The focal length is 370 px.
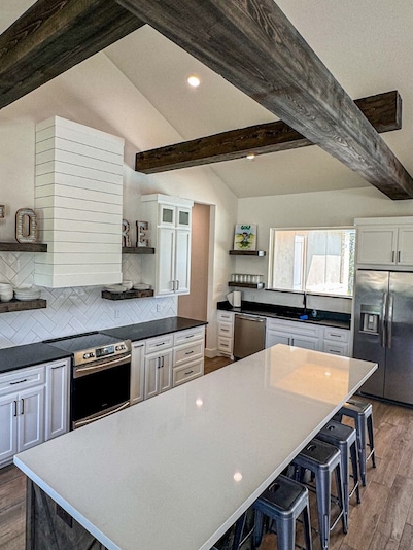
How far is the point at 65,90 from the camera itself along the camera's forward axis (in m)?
3.57

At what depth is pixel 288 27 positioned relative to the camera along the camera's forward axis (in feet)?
5.33

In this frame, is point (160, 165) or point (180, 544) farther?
point (160, 165)

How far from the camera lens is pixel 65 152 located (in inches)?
128

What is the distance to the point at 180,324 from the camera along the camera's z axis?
4639 mm

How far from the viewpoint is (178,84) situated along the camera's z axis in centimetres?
402

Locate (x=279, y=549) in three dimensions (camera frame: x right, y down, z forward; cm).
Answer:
(35, 135, 193)

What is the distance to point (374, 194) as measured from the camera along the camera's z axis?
5275 mm

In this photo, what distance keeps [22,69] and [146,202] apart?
8.59 ft

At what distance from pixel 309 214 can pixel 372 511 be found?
3.98 m

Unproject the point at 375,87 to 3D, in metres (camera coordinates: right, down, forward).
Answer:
(1.46, -1.66, 3.34)

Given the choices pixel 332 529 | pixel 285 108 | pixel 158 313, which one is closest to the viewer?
pixel 285 108

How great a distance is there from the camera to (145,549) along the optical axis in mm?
1177

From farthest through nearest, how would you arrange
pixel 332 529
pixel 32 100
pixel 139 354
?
pixel 139 354 > pixel 32 100 > pixel 332 529

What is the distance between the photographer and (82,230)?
3.48 metres

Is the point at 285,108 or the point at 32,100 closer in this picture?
the point at 285,108

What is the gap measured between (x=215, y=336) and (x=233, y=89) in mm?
3786

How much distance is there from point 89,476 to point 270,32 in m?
1.94

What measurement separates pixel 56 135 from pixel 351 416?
3.43 metres

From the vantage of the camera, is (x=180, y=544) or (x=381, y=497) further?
(x=381, y=497)

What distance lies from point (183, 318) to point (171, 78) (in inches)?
117

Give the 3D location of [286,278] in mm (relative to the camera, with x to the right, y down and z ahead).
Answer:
(1262, 40, 6155)

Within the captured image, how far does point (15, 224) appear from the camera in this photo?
10.5ft
